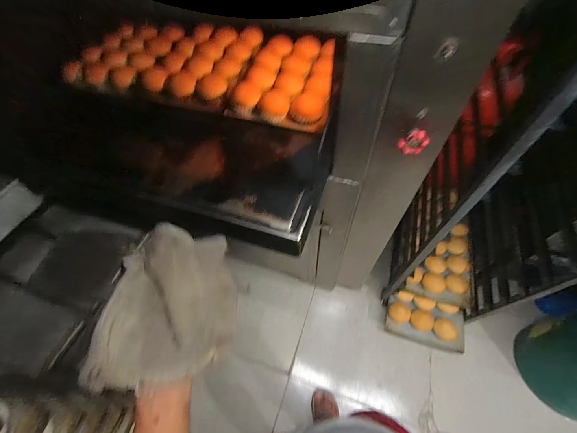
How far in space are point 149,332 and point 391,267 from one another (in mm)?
1202

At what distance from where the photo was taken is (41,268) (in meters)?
0.76

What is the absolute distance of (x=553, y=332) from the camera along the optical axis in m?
1.07

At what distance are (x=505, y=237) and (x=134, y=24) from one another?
1.72 metres

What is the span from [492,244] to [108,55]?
5.574 ft

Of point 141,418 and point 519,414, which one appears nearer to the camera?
point 141,418

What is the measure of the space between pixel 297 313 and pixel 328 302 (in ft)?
0.53

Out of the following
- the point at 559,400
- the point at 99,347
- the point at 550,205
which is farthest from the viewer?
the point at 559,400

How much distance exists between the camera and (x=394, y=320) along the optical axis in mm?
1201

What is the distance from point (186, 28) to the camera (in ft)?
3.42

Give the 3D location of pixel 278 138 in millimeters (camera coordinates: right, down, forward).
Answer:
(-25, -193, 648)

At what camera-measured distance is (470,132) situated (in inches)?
31.21

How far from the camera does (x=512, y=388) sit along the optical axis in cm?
114.2

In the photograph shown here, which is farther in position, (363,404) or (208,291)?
(363,404)

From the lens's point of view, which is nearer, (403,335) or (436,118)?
(436,118)

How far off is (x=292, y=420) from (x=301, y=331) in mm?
350

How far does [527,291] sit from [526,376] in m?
0.61

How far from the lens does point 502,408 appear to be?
1.14 meters

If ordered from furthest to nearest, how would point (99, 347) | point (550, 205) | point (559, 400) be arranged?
point (559, 400) → point (550, 205) → point (99, 347)

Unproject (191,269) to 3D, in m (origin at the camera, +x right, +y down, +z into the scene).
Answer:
(-0.120, 0.066, 0.323)

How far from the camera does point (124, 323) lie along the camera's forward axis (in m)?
0.30

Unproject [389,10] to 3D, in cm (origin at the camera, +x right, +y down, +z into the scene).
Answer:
(14.0, -28.7, 36.5)

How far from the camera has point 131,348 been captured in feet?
0.94
